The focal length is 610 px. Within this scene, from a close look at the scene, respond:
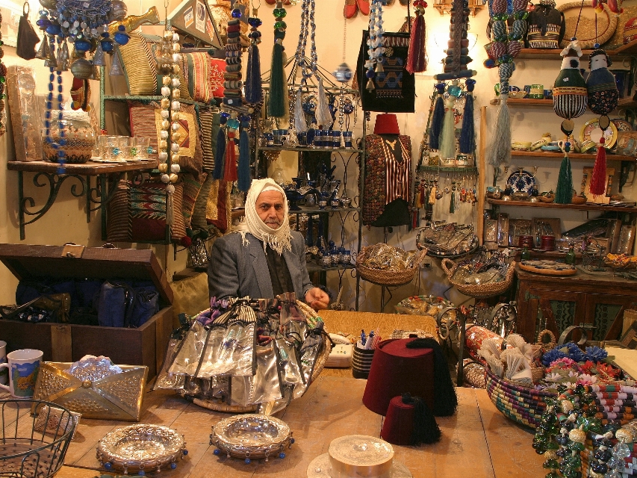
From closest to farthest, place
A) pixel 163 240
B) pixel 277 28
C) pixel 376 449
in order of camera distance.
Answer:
pixel 376 449, pixel 277 28, pixel 163 240

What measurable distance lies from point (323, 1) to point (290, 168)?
1.47 metres

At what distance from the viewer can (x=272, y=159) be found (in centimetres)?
497

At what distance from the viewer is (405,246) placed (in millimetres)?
5522

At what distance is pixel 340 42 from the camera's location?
5.32 m

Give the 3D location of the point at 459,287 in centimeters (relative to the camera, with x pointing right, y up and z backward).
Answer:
(111, -39, -481)

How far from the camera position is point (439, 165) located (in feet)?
17.3

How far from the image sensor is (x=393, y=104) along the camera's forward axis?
3.82m

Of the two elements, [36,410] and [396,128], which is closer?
[36,410]

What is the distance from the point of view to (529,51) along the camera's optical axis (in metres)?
4.92

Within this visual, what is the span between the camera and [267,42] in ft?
17.8

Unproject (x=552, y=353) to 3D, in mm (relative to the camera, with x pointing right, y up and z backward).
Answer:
(724, -355, -1893)

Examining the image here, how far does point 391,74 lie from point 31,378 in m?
2.95

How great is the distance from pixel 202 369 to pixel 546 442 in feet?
2.92

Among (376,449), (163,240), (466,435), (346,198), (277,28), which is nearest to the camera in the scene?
(376,449)

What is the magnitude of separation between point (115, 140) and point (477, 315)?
10.3 feet

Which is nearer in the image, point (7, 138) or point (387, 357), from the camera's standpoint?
point (387, 357)

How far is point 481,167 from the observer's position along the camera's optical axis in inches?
207

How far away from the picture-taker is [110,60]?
3.15m

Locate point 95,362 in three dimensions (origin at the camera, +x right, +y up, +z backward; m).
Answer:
(-0.61, -0.34, -1.66)

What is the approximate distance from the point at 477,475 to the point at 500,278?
354cm

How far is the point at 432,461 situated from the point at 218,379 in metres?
0.62

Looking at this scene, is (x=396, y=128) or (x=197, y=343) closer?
(x=197, y=343)
